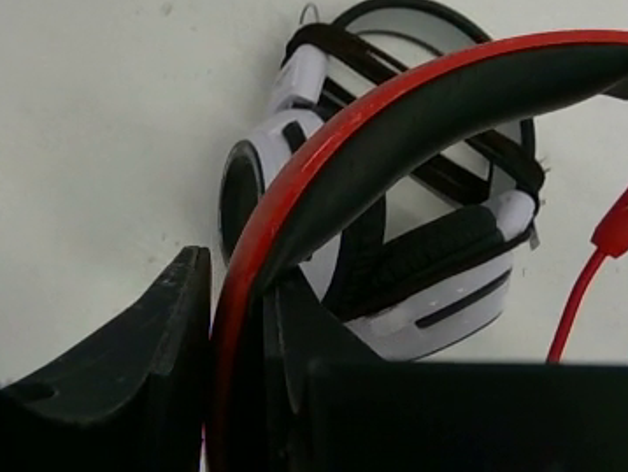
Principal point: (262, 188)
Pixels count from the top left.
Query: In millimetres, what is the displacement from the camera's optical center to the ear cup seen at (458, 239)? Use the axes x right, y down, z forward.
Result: 86, 23, 302
